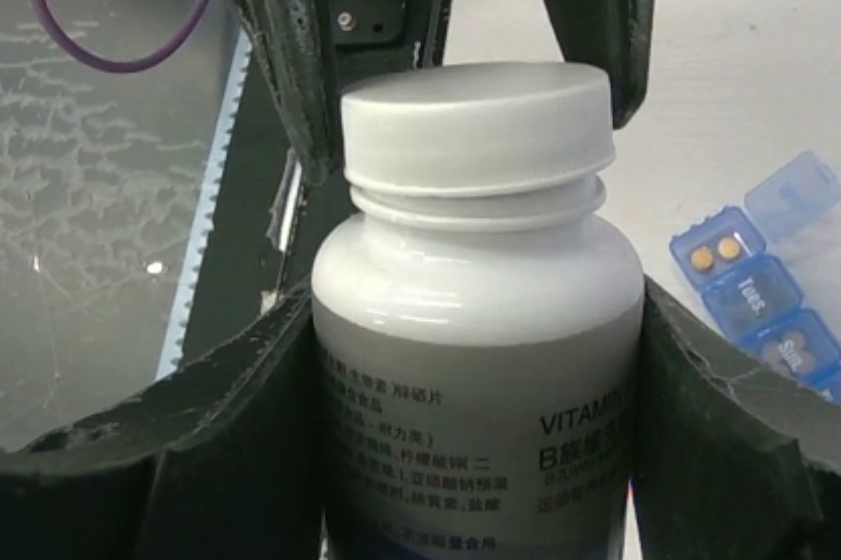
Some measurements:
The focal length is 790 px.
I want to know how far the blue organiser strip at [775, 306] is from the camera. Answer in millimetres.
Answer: 349 mm.
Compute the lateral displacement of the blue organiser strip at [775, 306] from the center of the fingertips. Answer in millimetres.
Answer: 128 mm to the right.
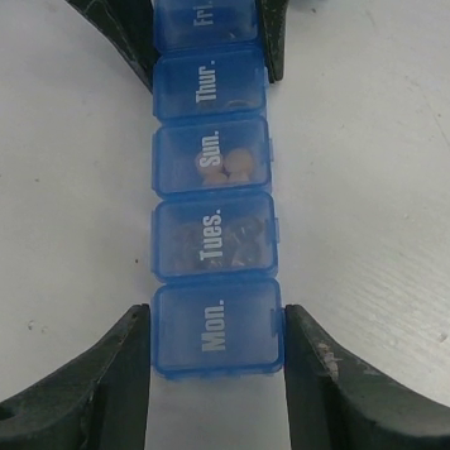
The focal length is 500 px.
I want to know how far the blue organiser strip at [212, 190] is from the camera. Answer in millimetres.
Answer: 163 mm.
